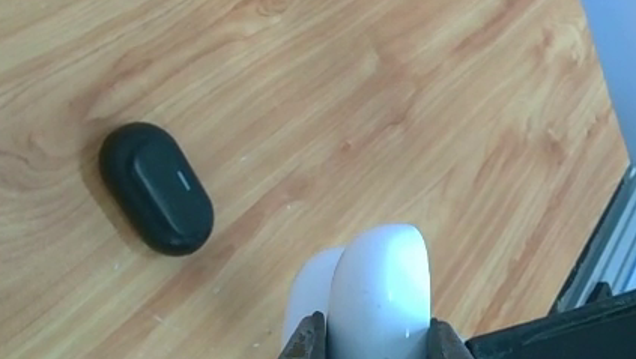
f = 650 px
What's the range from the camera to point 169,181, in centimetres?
31.4 centimetres.
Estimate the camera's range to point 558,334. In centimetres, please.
13.8 centimetres.
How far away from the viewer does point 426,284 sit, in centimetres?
13.7 centimetres.
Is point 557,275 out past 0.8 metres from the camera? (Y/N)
N.
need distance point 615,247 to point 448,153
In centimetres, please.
32.7 centimetres.
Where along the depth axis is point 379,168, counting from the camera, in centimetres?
44.9 centimetres.
